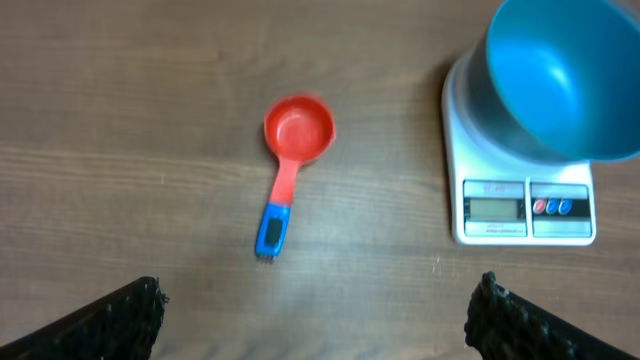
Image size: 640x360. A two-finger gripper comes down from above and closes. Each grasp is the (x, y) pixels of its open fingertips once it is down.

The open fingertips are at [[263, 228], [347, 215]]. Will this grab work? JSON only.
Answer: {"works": false, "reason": "finger_hits_object"}

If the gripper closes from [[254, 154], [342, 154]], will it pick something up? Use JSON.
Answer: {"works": true}

